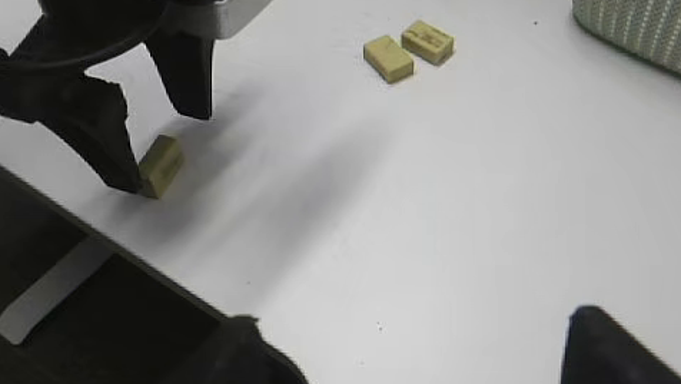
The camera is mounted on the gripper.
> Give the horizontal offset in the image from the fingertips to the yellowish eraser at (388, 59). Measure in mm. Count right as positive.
-13
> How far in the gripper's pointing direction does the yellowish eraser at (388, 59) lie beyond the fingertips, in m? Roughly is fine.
0.37
